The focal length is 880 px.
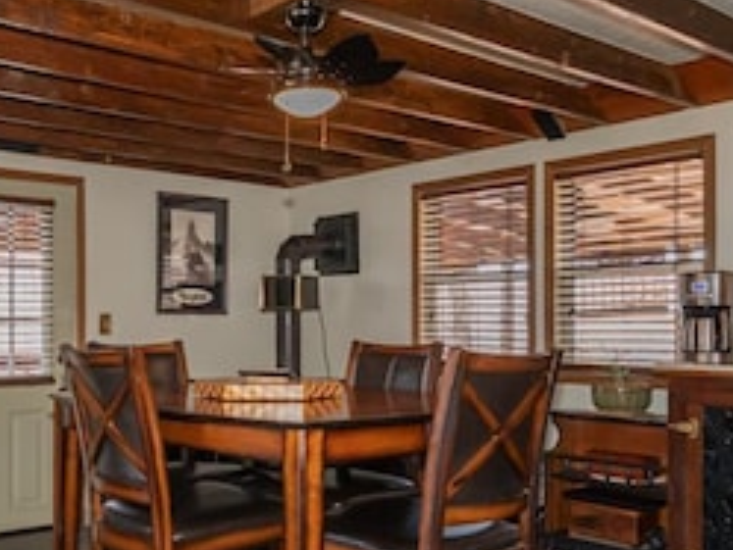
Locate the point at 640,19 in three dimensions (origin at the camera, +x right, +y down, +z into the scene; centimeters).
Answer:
(96, -91, 324)

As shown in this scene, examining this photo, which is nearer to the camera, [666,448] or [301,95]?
[301,95]

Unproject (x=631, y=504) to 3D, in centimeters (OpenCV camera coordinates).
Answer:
(122, 108, 421)

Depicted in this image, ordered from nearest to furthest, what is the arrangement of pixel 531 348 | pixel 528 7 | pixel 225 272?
pixel 528 7
pixel 531 348
pixel 225 272

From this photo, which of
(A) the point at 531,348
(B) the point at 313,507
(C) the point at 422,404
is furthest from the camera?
(A) the point at 531,348

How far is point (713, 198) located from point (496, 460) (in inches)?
103

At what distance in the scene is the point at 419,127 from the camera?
198 inches

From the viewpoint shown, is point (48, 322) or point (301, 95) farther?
point (48, 322)

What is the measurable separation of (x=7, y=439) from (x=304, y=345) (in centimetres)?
218

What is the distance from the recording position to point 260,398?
2543 mm

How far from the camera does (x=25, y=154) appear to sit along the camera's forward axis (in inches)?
202

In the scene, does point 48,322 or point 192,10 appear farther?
point 48,322

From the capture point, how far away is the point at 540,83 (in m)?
4.39

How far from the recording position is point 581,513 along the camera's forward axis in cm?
430

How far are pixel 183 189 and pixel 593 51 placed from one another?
3011mm

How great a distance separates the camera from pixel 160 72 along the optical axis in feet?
12.7

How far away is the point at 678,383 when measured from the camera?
12.7 feet

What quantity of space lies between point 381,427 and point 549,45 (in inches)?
82.1

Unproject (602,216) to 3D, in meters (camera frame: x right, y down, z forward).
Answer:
(1.22, -0.31, 4.77)

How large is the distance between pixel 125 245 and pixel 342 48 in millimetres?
3168

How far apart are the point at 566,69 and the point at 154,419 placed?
2446 millimetres

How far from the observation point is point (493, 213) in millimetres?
5284

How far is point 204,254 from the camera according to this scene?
6.04 meters
